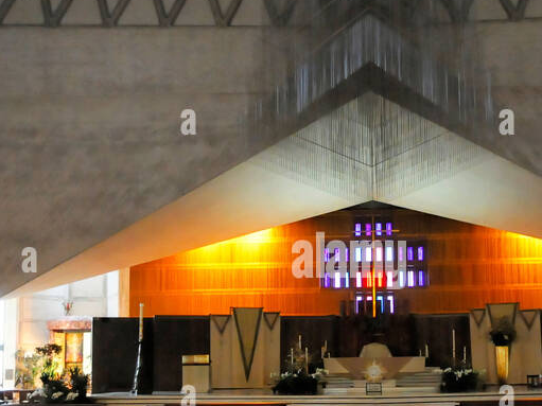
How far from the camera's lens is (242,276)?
25.0 m

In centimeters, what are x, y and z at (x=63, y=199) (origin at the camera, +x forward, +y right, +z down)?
(1467, -381, 1)

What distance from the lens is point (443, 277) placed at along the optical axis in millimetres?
24535

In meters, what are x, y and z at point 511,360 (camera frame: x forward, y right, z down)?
(18.67, 6.21, 4.05)

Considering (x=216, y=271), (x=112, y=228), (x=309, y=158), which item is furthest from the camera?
(x=216, y=271)

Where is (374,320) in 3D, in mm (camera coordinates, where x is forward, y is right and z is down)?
(22638, 3178, 3592)

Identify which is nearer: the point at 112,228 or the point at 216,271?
the point at 112,228

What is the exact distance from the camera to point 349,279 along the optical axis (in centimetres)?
2460

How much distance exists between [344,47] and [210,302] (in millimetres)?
11530

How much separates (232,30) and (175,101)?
6.21 ft

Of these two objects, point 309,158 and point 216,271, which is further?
point 216,271

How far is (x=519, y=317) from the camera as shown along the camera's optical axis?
18.9m

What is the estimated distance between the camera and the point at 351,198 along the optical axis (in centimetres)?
2065

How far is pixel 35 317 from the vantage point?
2557cm

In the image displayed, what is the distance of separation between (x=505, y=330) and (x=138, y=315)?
11888 millimetres

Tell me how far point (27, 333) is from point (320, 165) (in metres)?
12.8

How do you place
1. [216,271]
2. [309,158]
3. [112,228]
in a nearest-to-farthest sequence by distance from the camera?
[112,228] < [309,158] < [216,271]

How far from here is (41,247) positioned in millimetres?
14389

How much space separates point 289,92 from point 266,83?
485mm

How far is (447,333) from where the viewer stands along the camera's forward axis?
23.0 meters

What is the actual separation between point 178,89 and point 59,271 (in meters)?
4.24

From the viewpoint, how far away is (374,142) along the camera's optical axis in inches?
781

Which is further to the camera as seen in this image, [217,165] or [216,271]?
[216,271]
